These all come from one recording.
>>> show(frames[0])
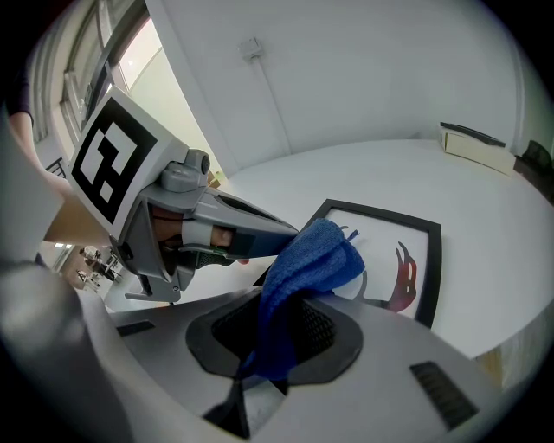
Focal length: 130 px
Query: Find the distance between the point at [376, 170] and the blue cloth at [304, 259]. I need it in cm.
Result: around 27.4 centimetres
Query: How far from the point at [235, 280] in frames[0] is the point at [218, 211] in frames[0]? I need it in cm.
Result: around 11.2 centimetres
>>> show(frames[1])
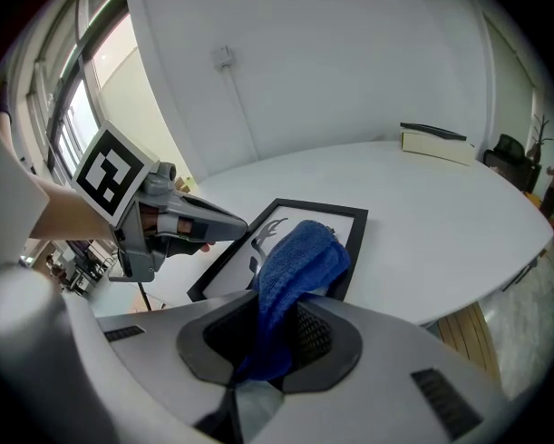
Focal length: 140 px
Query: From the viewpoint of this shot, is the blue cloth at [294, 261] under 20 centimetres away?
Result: yes
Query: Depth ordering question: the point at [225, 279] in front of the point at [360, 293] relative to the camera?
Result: no
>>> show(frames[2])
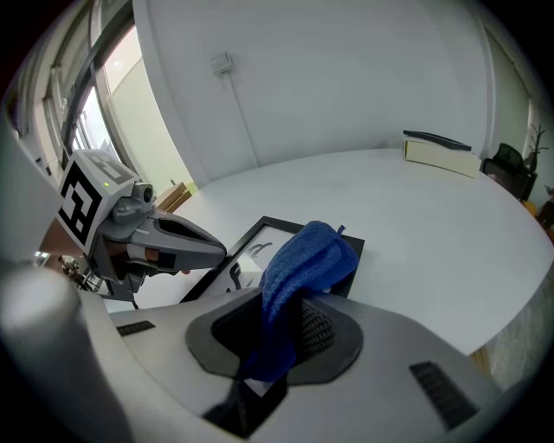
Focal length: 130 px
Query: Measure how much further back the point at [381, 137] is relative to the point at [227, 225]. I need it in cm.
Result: around 19.5 centimetres
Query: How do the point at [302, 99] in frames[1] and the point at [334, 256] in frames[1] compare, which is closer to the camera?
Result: the point at [334, 256] in frames[1]
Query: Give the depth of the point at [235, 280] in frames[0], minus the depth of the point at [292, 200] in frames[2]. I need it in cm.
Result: -9.9 centimetres
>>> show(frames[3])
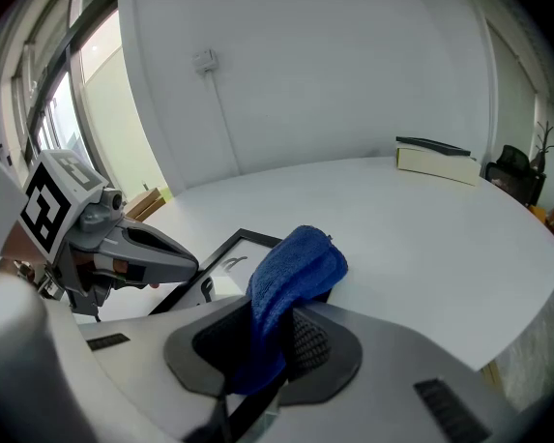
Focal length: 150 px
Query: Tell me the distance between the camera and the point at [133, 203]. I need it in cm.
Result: around 54.8 centimetres
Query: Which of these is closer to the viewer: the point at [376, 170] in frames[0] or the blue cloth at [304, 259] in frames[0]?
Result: the blue cloth at [304, 259] in frames[0]
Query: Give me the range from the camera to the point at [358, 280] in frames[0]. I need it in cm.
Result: around 9.8 centimetres
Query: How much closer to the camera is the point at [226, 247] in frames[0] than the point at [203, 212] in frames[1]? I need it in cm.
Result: 4.6 centimetres
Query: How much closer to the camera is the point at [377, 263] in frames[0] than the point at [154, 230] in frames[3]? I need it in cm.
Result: 5.1 centimetres
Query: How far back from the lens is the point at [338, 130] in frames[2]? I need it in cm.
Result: around 46.6 centimetres
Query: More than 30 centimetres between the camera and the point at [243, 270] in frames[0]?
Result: no
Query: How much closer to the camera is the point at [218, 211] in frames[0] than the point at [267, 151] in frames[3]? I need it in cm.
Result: 47.4 centimetres
